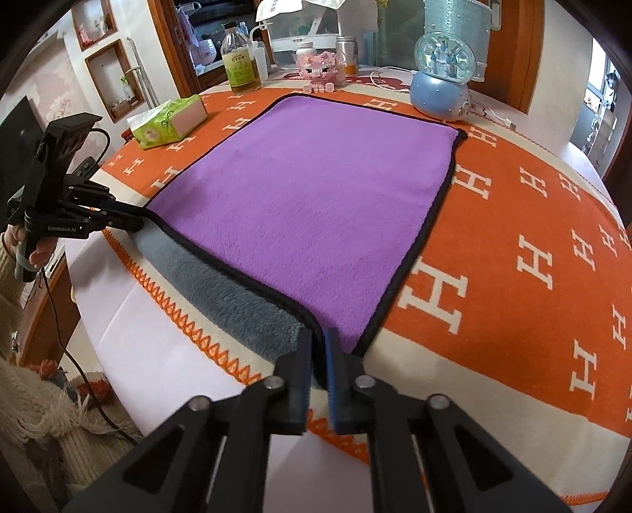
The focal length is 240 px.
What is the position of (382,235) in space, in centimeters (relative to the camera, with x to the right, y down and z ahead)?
(5.0, -2.7, 17.7)

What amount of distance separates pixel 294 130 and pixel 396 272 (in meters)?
0.236

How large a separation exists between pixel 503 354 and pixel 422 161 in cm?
19.9

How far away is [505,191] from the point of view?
0.197m

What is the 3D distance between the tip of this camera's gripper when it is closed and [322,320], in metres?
0.021

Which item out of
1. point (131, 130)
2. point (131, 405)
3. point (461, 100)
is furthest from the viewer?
point (131, 130)

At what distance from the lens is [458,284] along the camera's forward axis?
0.501 ft

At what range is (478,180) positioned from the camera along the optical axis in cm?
20.8

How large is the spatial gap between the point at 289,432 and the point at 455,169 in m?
0.277

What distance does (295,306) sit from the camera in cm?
13.3

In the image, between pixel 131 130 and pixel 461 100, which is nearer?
pixel 461 100

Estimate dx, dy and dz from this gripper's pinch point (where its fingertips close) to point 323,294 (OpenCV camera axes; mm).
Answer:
(3, -21, 29)

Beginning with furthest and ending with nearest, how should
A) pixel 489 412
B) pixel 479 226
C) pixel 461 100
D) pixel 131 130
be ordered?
pixel 131 130
pixel 461 100
pixel 479 226
pixel 489 412

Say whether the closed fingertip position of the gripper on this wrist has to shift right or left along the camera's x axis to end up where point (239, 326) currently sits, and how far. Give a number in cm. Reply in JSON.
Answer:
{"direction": "left", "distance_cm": 4.7}

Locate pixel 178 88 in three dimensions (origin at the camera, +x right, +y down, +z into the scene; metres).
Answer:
(-0.833, -1.104, 0.952)

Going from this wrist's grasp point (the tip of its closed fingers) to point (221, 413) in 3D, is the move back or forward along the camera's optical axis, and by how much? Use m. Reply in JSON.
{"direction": "back", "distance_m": 0.068}

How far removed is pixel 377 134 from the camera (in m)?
0.253

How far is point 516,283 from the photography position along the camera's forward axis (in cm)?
14.6

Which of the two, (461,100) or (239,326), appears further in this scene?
(461,100)

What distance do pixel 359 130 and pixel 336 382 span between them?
28.9 centimetres

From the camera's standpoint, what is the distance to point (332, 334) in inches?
4.43

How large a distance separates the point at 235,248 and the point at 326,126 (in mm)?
207

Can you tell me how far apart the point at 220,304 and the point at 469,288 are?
17.1 centimetres

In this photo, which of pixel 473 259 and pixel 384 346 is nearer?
pixel 384 346

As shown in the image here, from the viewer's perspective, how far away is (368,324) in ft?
0.473

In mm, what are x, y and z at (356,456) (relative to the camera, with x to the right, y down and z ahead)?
(22, 105, 106)

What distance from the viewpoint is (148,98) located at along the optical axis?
104.4cm
